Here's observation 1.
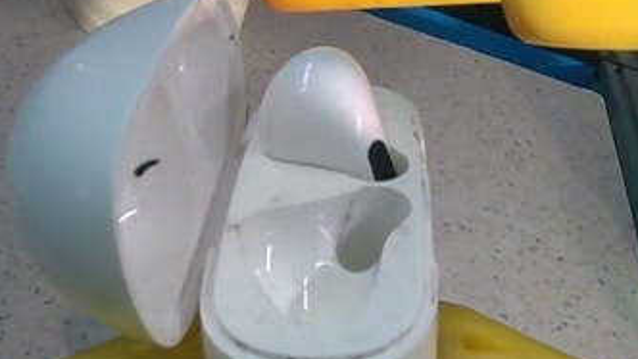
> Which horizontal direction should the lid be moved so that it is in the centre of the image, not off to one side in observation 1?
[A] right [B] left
[A] right
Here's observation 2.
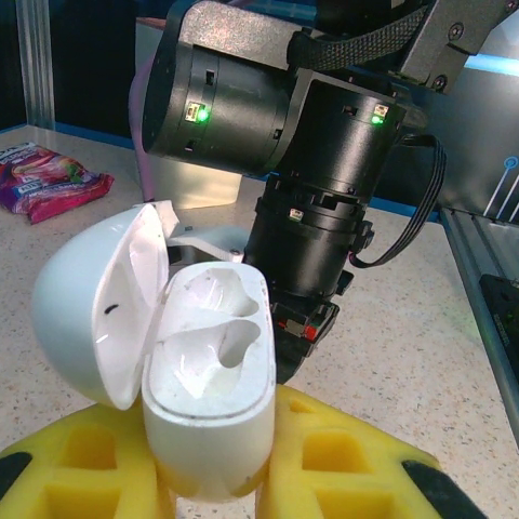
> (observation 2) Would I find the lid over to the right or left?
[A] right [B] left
[B] left
